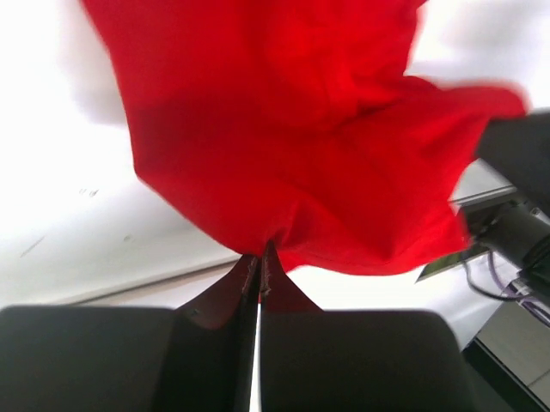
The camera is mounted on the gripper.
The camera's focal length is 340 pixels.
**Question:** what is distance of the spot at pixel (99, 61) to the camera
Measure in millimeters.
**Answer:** That's 148 mm.

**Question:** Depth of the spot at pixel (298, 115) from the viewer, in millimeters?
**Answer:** That's 206 mm.

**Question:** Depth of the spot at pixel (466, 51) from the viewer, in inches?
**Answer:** Close to 9.7 in.

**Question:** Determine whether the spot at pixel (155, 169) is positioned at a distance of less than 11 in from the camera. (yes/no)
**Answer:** yes

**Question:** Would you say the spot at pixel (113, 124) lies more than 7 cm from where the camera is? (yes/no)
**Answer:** yes

